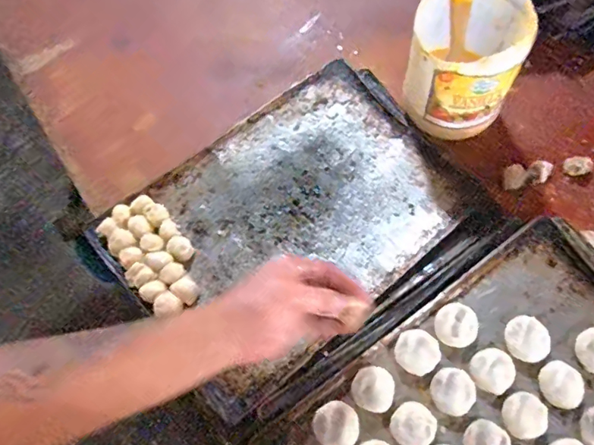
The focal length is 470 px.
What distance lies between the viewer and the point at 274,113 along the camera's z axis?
72.0 cm

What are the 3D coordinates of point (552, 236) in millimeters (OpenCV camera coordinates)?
(311, 17, 547)

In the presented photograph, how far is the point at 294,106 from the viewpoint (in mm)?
728

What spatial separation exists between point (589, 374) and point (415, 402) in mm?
194

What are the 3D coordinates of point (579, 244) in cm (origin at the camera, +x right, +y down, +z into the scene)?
(35.0, 2.7, 55.3)

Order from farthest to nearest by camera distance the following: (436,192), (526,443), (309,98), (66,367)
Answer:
1. (309,98)
2. (436,192)
3. (526,443)
4. (66,367)

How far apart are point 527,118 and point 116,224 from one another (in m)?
0.626

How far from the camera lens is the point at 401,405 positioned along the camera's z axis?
496 mm

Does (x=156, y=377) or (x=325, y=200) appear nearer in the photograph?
(x=156, y=377)

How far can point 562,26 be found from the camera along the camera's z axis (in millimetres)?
705

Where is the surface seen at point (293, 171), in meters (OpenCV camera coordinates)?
(-0.004, -0.073, 0.689)

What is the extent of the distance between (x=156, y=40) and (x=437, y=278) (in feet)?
2.449

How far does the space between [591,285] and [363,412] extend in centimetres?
30.7

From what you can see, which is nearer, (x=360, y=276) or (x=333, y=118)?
(x=360, y=276)

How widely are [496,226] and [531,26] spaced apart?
0.253 metres

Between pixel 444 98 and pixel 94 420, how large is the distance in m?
0.520

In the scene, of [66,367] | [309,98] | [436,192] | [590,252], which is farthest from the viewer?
[309,98]

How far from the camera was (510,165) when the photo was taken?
0.651 m

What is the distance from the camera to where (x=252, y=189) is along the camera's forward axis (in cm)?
68.5

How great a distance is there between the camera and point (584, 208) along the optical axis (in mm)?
640

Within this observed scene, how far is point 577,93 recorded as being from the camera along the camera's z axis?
713 mm

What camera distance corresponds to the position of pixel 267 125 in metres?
0.711

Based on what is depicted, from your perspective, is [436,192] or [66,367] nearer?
[66,367]
